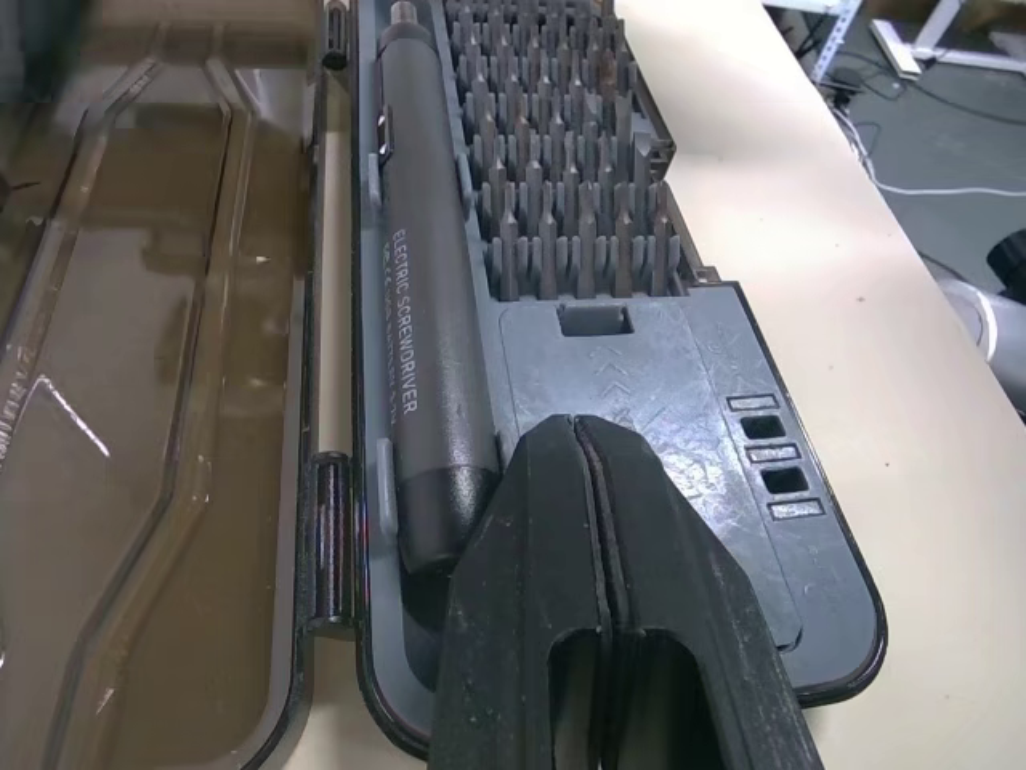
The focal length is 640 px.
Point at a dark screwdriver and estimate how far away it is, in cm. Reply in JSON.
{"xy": [432, 385], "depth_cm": 9.9}
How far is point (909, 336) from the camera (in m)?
0.149
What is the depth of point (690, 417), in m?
0.110
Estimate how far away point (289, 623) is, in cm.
9.7
